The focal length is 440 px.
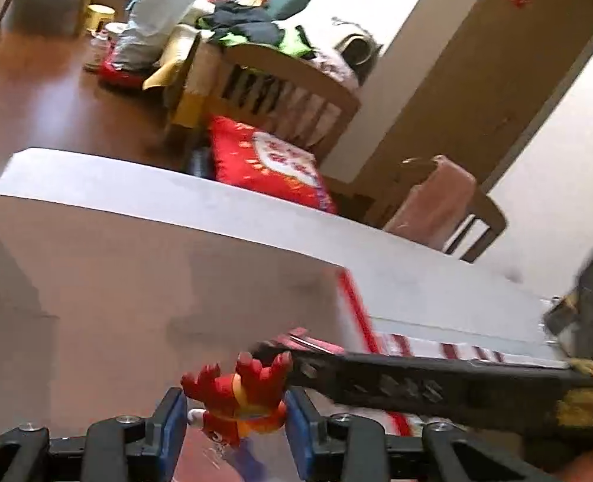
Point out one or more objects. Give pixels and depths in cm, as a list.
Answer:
- open red cardboard box (146, 277): 29.8 cm
- red rooster keychain toy (240, 401): 13.5 cm
- pink heart-shaped dish (193, 481): 23.8 cm

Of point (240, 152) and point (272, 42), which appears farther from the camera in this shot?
point (272, 42)

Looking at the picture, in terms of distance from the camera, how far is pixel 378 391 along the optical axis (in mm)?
158

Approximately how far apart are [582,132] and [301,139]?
1088 mm

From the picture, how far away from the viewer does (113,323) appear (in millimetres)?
316

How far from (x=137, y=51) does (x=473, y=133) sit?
1967 mm

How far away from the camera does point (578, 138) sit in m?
1.12

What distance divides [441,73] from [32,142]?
6.540 ft

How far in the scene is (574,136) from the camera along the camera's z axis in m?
1.13

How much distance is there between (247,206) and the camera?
0.54 metres

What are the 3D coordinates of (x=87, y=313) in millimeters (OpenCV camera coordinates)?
(-155, 52, 302)

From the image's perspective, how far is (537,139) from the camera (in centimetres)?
125.0

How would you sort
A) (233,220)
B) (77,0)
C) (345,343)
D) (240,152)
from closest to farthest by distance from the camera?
(345,343), (233,220), (240,152), (77,0)

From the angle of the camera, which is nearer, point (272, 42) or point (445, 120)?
point (272, 42)

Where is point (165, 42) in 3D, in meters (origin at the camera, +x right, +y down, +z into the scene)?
(-0.653, -1.065, 2.112)

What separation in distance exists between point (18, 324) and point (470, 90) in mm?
2518

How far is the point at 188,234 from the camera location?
28.8 centimetres

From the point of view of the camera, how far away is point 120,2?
3485 mm
